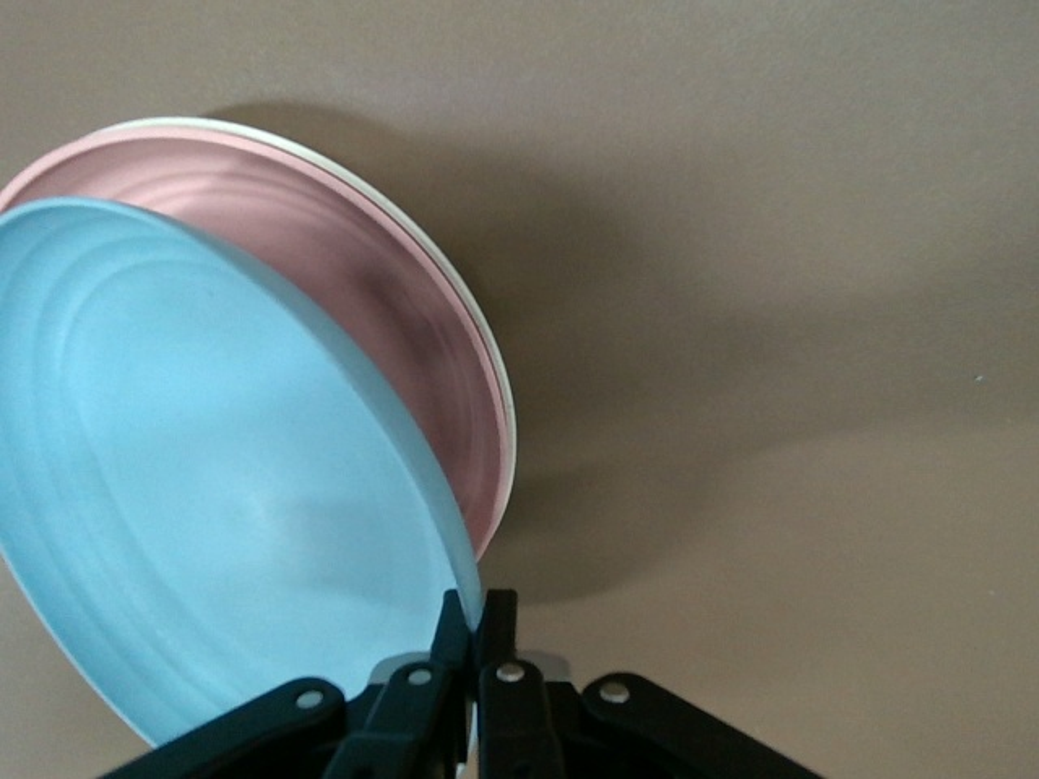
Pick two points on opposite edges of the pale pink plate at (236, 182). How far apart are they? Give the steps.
Physical span ≈ 15.0 cm
Opposite edges: (96, 133), (515, 437)
Span in pixels = √((515 - 96)² + (437 - 133)²) = 518 px
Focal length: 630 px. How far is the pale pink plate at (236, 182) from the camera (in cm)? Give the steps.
Distance = focal length × physical span / span in pixels = 630 × 15.0 / 518 = 18.2 cm
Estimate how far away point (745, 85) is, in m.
0.173
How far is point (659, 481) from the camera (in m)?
0.236
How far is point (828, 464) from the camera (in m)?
0.220
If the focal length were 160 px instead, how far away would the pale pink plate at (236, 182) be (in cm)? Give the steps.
Distance = focal length × physical span / span in pixels = 160 × 15.0 / 518 = 4.6 cm
